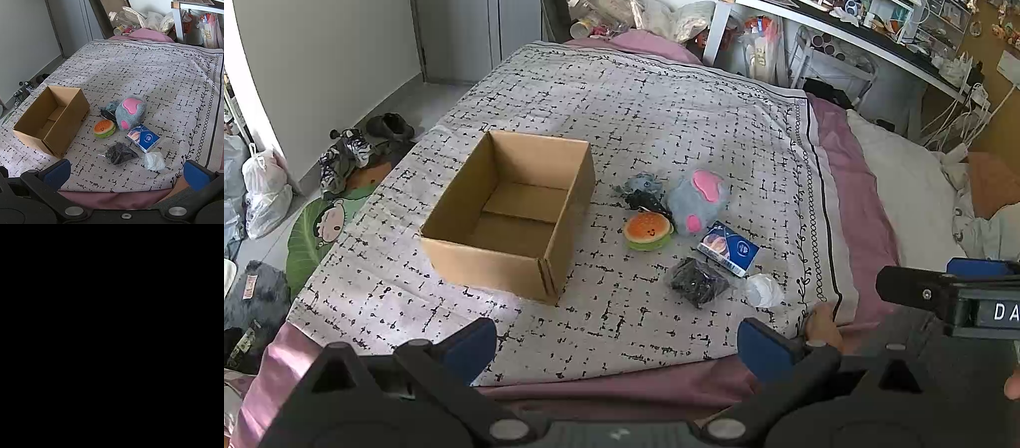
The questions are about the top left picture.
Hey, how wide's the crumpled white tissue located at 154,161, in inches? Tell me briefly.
About 1.9 inches, judging by the image.
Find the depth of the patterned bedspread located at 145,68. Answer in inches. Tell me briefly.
Close to 27.3 inches.
